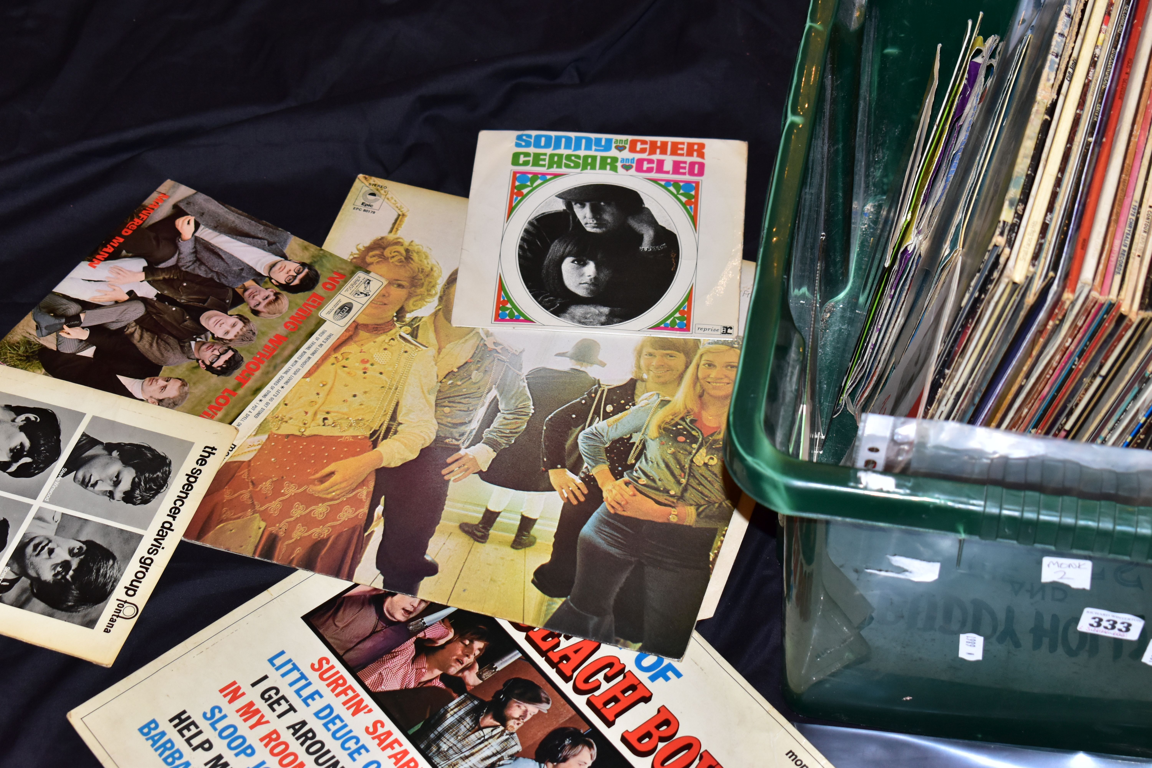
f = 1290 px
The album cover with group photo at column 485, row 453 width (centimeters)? 31.0 centimeters
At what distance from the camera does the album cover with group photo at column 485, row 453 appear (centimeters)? 80.5 centimeters
